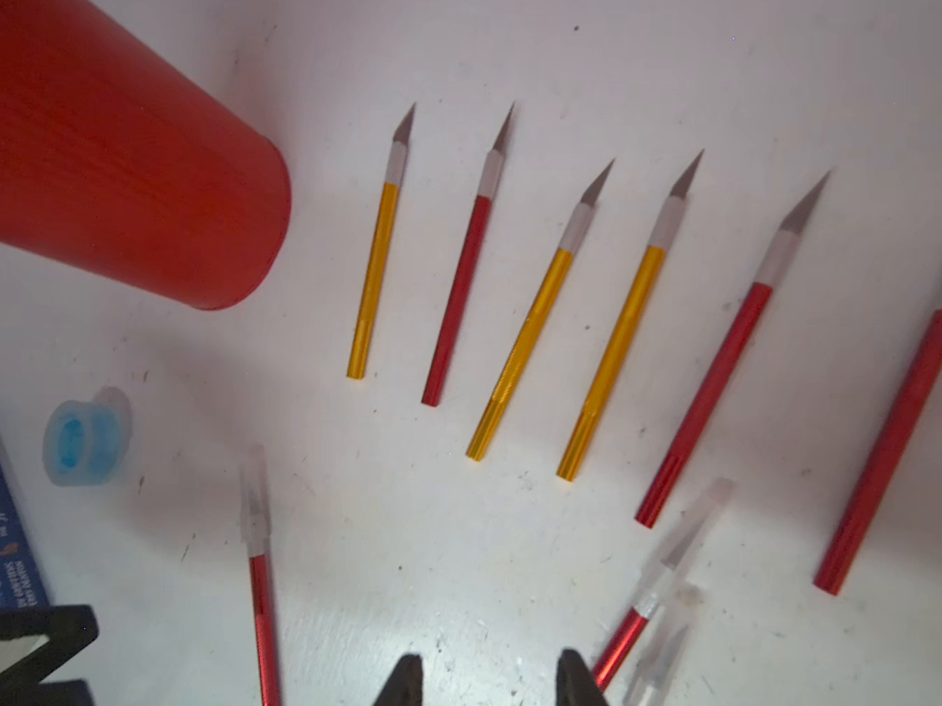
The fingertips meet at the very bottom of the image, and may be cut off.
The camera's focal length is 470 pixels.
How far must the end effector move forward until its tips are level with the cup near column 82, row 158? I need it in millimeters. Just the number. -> 141
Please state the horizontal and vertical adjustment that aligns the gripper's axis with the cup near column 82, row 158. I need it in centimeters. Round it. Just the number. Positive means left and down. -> (16, -9)
